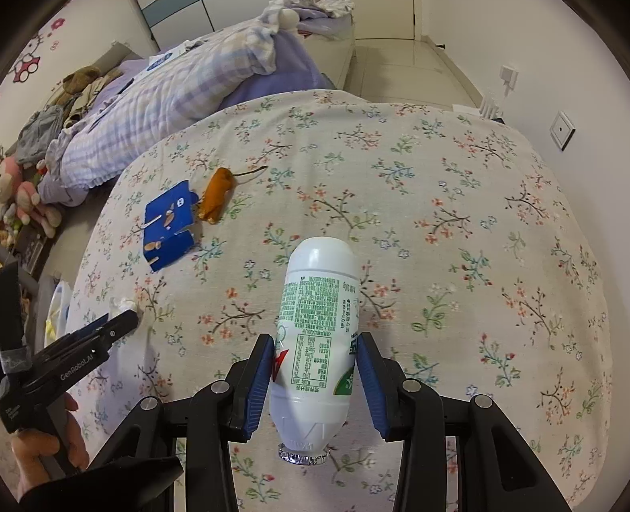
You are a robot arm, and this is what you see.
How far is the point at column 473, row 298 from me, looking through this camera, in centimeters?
17.2 cm
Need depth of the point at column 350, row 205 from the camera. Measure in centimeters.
23.3 cm
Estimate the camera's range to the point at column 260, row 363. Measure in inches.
3.5 in
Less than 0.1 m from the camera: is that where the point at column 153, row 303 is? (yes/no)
no
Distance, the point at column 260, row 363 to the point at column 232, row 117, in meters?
0.368 m
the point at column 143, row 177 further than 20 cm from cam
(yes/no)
yes
